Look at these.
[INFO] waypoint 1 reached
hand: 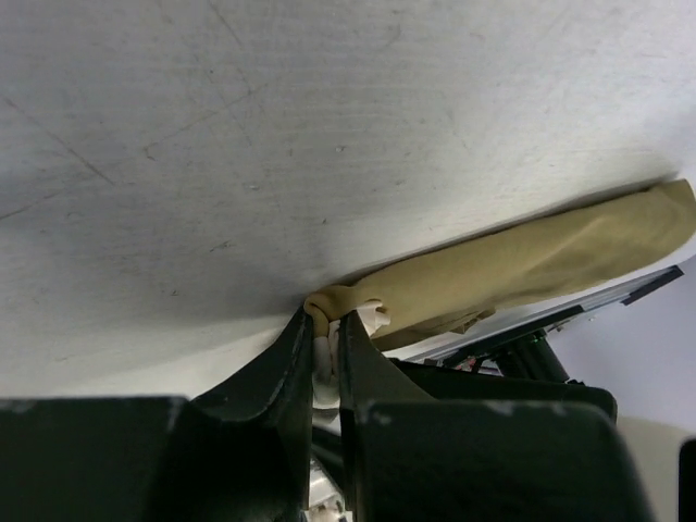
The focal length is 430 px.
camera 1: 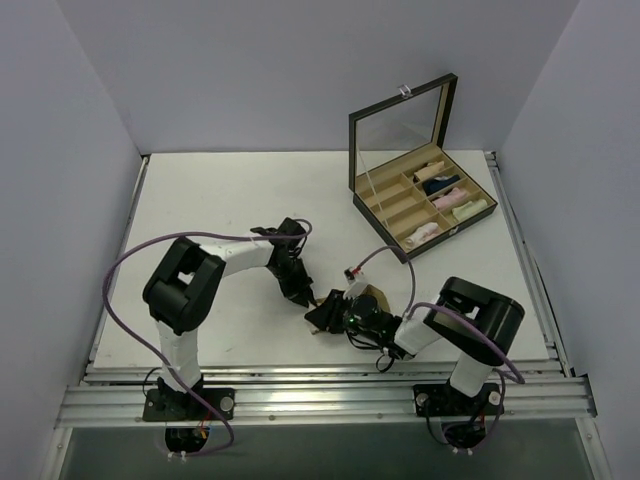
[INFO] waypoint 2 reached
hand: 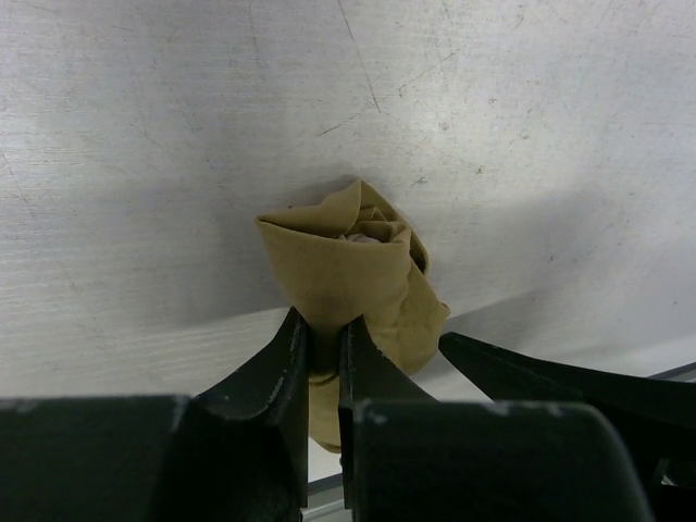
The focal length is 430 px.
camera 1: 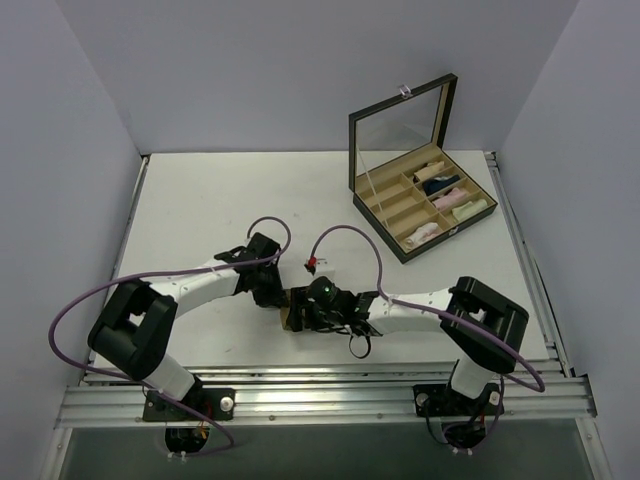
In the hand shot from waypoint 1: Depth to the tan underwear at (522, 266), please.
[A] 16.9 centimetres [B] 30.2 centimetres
A
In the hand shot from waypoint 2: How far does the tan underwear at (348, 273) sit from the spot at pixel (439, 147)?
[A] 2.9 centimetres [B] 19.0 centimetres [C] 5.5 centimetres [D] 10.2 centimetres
C
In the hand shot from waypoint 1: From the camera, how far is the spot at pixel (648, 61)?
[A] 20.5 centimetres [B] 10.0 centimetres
B
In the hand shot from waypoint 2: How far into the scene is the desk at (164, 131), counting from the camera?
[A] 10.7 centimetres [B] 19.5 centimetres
A
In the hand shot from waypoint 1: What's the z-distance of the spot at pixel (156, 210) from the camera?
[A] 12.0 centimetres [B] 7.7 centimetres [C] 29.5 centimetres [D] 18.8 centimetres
B
